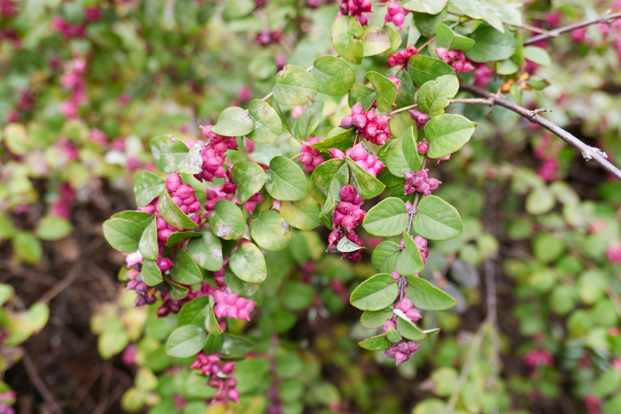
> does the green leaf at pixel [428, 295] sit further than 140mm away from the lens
Yep
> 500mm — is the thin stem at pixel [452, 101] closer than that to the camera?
Yep
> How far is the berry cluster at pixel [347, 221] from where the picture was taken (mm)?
Looks like 190mm.
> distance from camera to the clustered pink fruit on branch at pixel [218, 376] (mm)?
It's about 234mm away.
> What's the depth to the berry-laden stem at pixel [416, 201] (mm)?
It's 203mm away.
